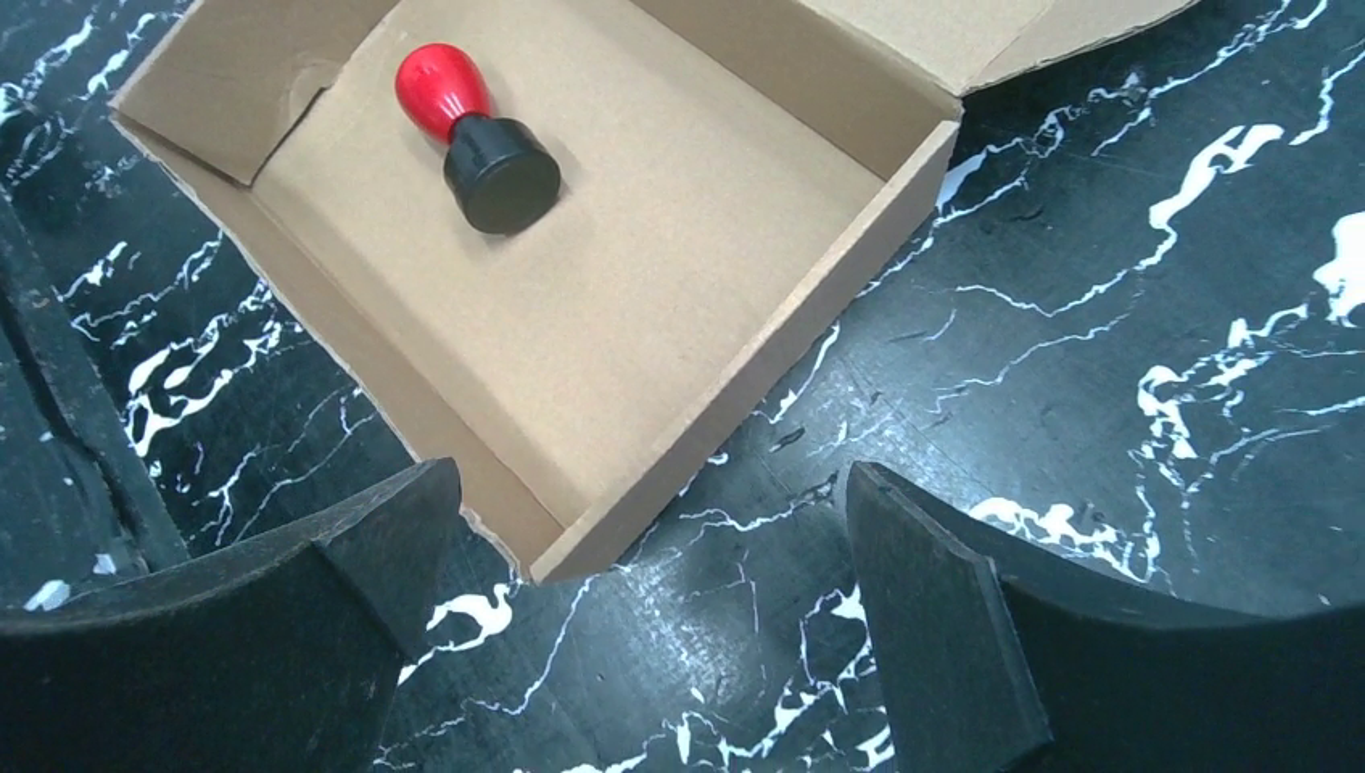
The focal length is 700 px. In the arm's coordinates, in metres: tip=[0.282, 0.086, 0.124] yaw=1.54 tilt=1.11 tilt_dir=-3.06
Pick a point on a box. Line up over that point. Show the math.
Box: at (565, 353)
Where the gripper would land: (722, 507)
Error right in the image ≈ -0.061 m
Error up in the image ≈ 0.061 m
Image right, in the arm's axes = (cos(yaw), sin(yaw)) = (cos(1.54), sin(1.54)) = (0.031, 1.000)
Image up, in the arm's axes = (-sin(yaw), cos(yaw)) = (-1.000, 0.031)
Move = error right × image right + error up × image up = -0.061 × (0.031, 1.000) + 0.061 × (-1.000, 0.031) = (-0.063, -0.059) m
Goal = tip + move = (0.282, 0.086) + (-0.063, -0.059) = (0.219, 0.027) m
Length of the move = √((-0.063)² + (-0.059)²) = 0.086 m
Already lined up (within 0.02 m)? 0.086 ≥ 0.02, so no
